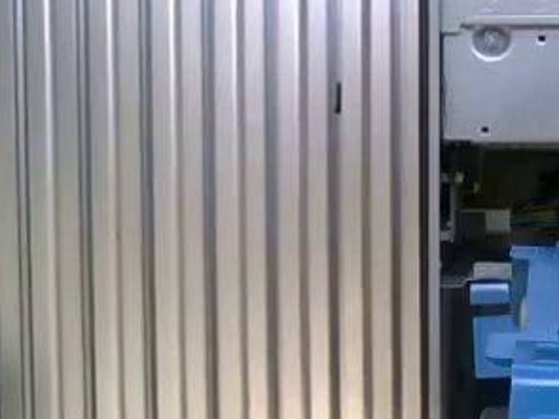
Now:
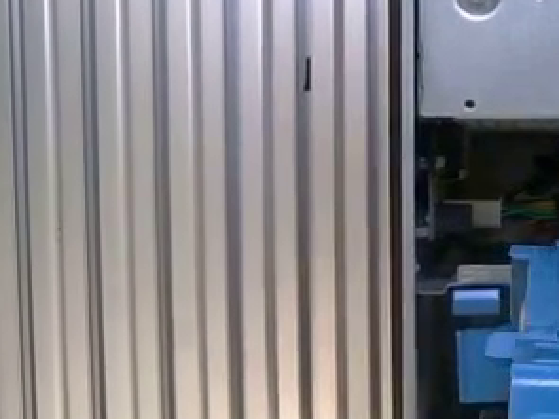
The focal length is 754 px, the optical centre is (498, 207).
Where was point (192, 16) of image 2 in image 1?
[237, 47]
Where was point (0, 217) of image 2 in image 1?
[66, 224]
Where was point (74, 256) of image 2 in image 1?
[131, 259]
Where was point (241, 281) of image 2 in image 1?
[279, 281]
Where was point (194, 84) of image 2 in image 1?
[238, 107]
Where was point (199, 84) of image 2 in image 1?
[243, 107]
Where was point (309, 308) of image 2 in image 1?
[339, 305]
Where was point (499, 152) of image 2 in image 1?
[507, 168]
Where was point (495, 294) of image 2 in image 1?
[504, 287]
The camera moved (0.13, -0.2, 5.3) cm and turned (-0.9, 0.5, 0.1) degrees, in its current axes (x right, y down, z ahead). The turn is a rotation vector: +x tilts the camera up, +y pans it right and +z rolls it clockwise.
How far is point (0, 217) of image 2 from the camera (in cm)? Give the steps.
Same point in image 1: (66, 224)
Lens distortion: too large to triangulate
Depth ≈ 41.2 cm
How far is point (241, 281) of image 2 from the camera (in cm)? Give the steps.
Same point in image 1: (279, 281)
Lens distortion: small
With the camera's turn undone = (279, 281) rotated by (0.9, -0.5, -0.1) degrees = (272, 270)
Parallax in x = 272 − 241 = 31 px
Pixels from centre = 272 − 498 = -226 px
Depth = (focal length × move right − pixels from centre × move ahead) ÷ parallax = (754 × 0.13 − (-226) × 5.3) ÷ 31 = (98.02 − (-1197.8)) ÷ 31 = 1295.82 ÷ 31 = 41.8 cm
